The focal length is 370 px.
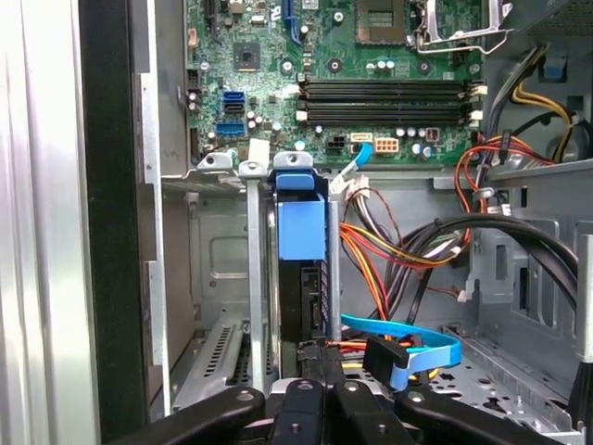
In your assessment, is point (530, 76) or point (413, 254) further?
point (530, 76)

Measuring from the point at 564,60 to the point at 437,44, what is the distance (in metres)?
0.121

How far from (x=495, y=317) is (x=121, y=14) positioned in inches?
12.51

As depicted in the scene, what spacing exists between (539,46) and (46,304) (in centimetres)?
46.3

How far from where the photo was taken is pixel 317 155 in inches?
11.85

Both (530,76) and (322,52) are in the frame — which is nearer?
(322,52)

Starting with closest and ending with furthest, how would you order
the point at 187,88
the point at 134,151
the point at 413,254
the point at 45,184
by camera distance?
the point at 134,151, the point at 413,254, the point at 187,88, the point at 45,184

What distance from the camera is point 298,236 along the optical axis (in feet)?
0.534

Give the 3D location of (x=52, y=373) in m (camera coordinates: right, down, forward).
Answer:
(-0.212, 0.127, 0.315)

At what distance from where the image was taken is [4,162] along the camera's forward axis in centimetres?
30.3

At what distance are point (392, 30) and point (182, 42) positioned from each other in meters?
0.169

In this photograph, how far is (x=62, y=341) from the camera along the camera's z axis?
31.5 cm

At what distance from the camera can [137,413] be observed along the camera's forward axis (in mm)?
147

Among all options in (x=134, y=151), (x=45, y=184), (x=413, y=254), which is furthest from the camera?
(x=45, y=184)

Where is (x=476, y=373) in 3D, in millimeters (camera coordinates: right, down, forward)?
(123, 99, 247)

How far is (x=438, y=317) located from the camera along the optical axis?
330 millimetres

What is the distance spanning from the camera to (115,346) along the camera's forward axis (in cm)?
14.5

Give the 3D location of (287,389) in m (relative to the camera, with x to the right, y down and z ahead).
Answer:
(-0.003, 0.050, 0.113)

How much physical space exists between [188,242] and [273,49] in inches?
6.78

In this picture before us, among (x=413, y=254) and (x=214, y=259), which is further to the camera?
(x=214, y=259)

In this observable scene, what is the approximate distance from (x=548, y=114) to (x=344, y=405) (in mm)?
333

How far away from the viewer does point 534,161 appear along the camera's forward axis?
27.3cm

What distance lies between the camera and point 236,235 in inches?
12.42
